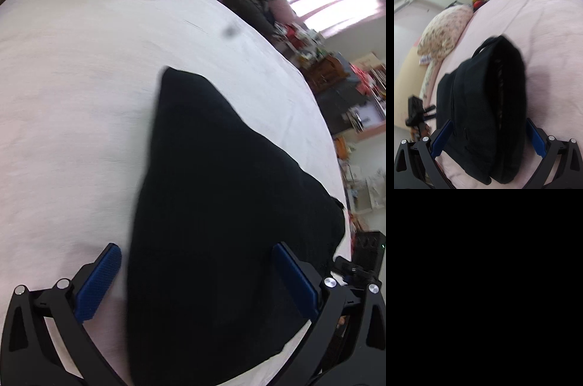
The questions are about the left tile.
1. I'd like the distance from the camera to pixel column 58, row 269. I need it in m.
approx. 0.079 m
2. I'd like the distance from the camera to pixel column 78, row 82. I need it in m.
approx. 0.112 m
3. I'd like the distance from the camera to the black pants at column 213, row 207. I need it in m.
approx. 0.129 m
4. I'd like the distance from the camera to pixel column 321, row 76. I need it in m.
approx. 1.232 m
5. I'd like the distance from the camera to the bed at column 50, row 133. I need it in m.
approx. 0.093 m
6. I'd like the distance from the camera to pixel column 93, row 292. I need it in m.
approx. 0.067 m
